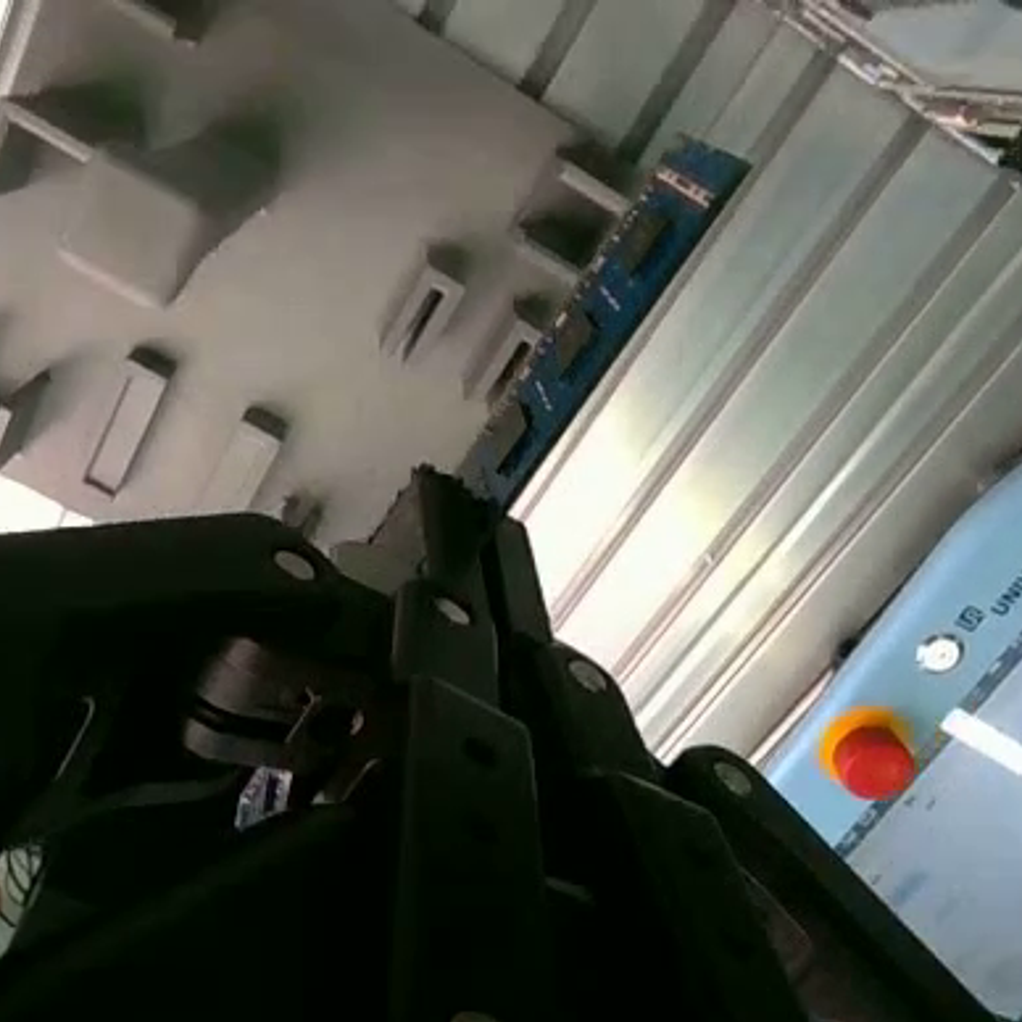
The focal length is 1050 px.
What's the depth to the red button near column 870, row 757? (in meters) Around 0.413 meters
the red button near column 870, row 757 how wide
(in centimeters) Around 3.1 centimeters
